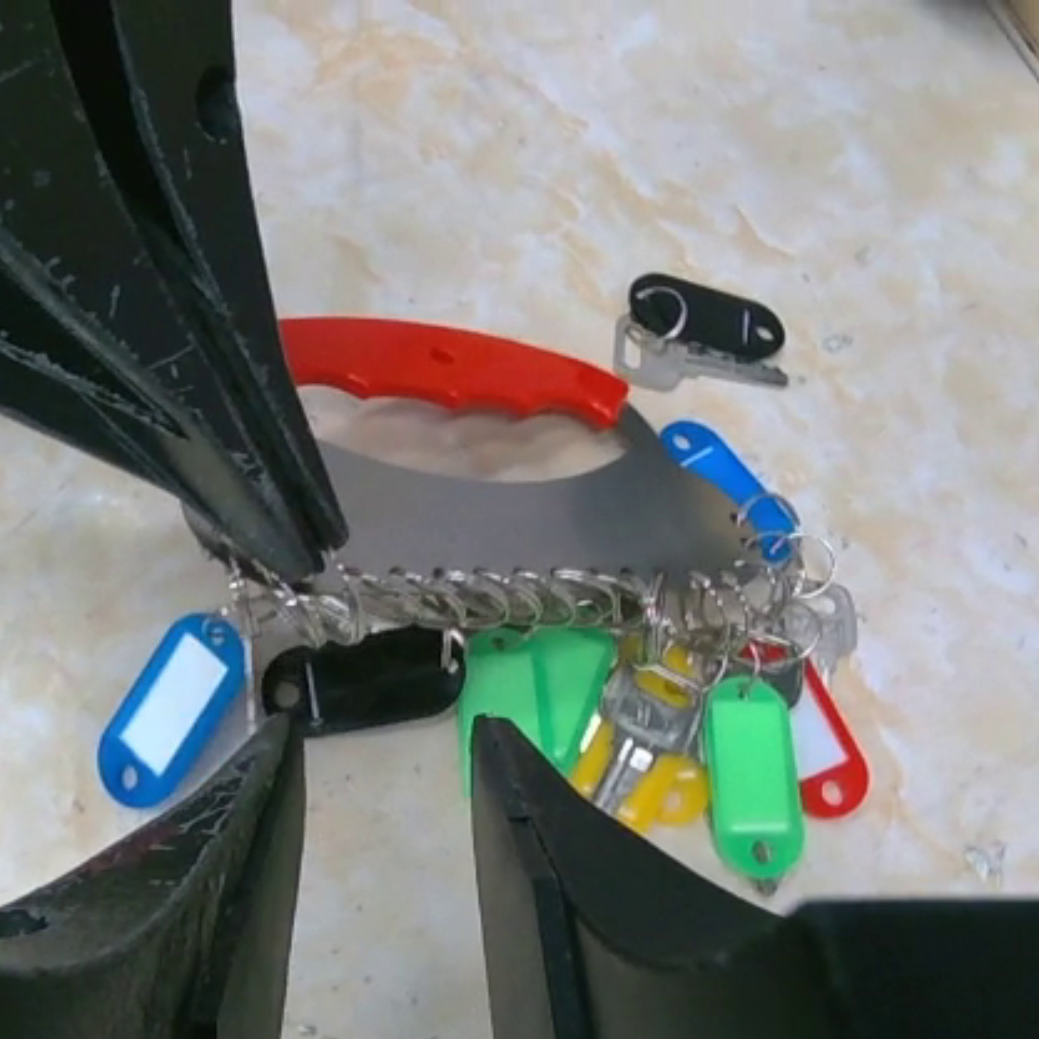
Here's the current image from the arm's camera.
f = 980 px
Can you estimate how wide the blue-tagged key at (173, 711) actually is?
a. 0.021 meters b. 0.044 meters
a
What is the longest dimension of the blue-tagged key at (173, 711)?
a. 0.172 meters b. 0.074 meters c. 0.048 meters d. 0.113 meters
c
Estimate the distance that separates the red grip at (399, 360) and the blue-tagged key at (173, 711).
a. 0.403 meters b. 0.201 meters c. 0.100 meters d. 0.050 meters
c
